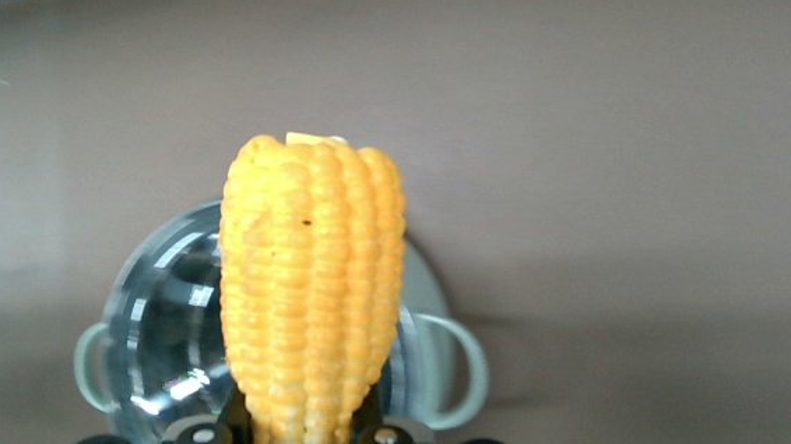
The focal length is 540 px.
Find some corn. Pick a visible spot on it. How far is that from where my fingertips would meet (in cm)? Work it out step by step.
Where the fingertips would meet: at (311, 397), depth ≈ 16.4 cm
Corn: at (310, 222), depth ≈ 12.0 cm
Ahead = object depth - fingertip depth = 12.0 - 16.4 = -4.4 cm
Right of the fingertips ≈ 0.3 cm
Down from the fingertips ≈ -5.5 cm
Total distance = √(ahead² + right² + down²) = √((-4.4)² + 0.3² + (-5.5)²) = 7.0 cm
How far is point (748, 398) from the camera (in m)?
0.384
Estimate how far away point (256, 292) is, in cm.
12.2
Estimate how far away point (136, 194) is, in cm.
56.5
